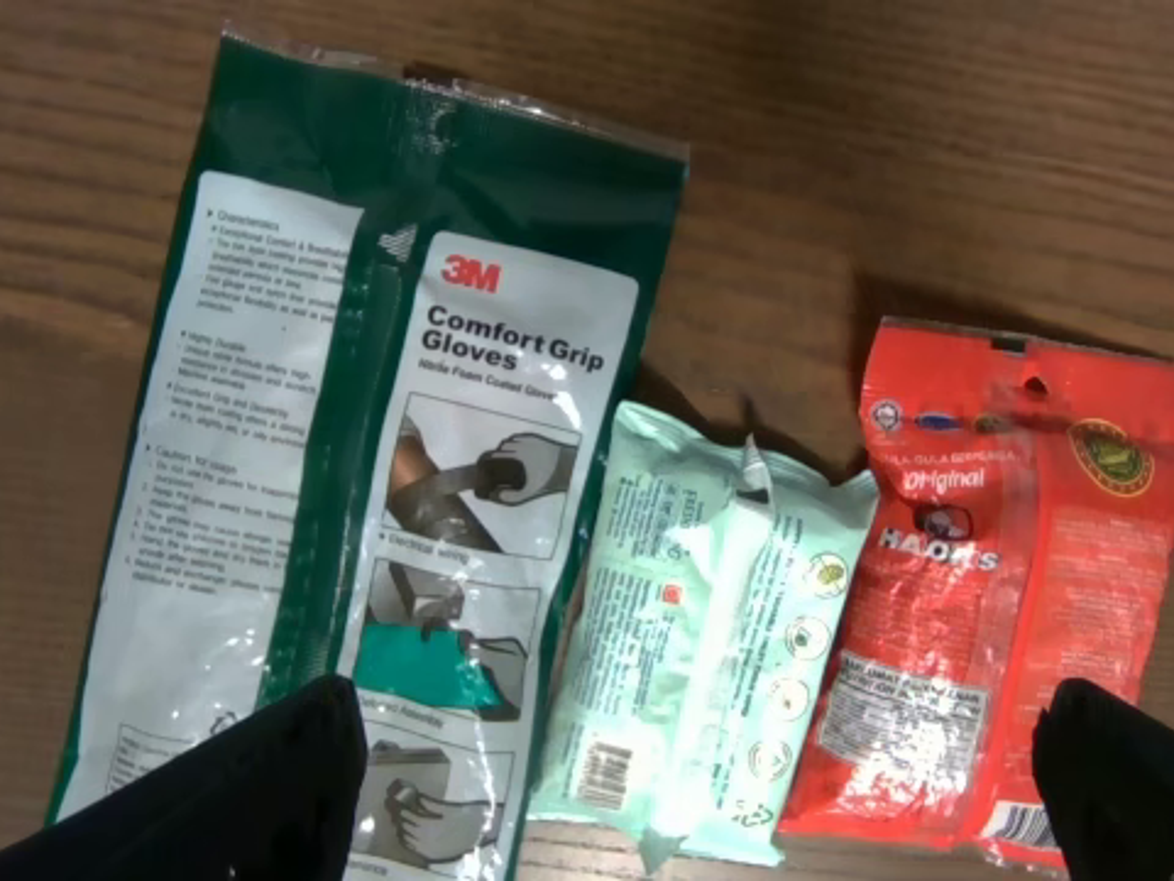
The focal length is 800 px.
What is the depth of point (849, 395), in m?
0.253
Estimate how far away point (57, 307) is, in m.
0.229
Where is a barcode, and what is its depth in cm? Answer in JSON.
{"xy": [605, 769], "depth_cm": 23.0}
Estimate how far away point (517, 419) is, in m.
0.228
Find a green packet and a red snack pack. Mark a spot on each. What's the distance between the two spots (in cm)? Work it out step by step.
Green packet: pixel (730, 534), depth ≈ 22.5 cm
Red snack pack: pixel (1028, 431), depth ≈ 23.2 cm
Offset across the image ≈ 9.2 cm
Depth offset = 23.2 - 22.5 = 0.7 cm
Straight-line distance = √(offset across the image² + depth offset²) = √(9.2² + 0.7²) = 9.2 cm
